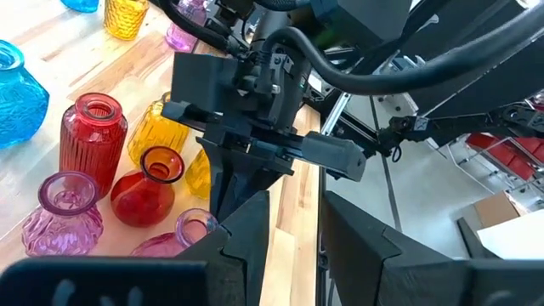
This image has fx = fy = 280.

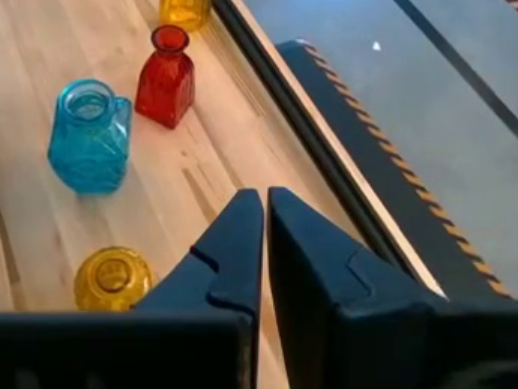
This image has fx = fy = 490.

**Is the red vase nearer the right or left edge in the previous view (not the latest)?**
Left.

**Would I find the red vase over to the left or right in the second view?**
Left.

